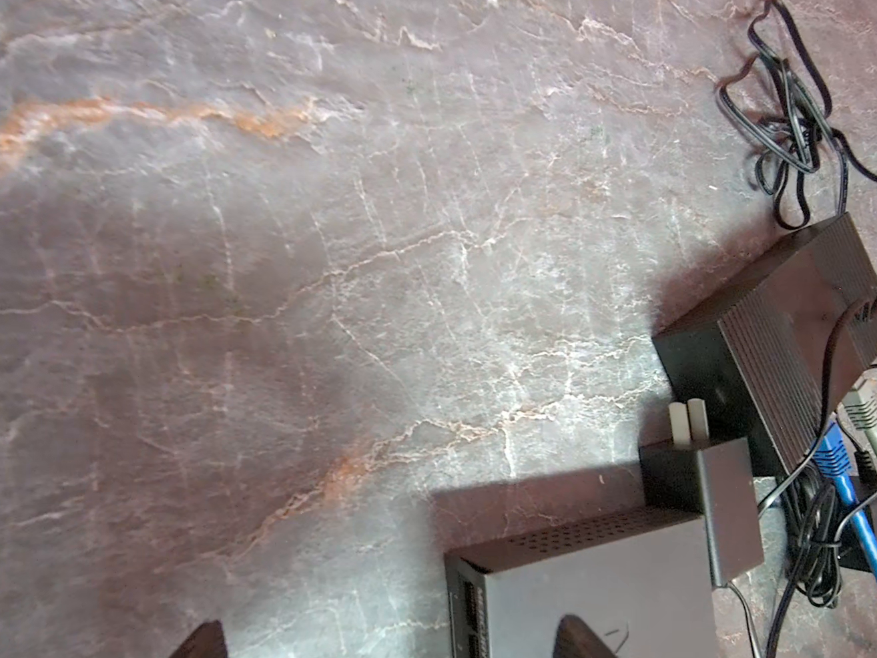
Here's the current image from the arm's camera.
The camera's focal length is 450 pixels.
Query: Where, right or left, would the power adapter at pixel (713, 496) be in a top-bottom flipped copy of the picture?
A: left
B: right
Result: B
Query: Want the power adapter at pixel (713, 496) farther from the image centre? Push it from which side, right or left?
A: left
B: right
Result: A
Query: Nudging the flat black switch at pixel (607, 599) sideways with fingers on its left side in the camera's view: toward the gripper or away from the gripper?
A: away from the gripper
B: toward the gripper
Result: A
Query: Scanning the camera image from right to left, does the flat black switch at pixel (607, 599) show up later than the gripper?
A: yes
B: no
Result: B
